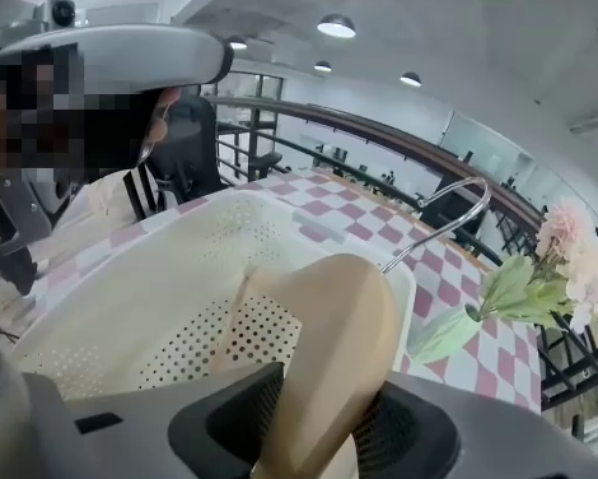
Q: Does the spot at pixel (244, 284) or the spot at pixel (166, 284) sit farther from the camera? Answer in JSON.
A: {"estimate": "spot at pixel (244, 284)"}
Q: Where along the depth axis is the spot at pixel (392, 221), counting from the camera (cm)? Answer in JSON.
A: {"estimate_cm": 57.7}
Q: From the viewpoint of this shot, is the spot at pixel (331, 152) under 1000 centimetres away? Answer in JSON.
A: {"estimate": true}
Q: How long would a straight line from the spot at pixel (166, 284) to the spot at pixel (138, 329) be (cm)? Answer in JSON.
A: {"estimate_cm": 6.6}
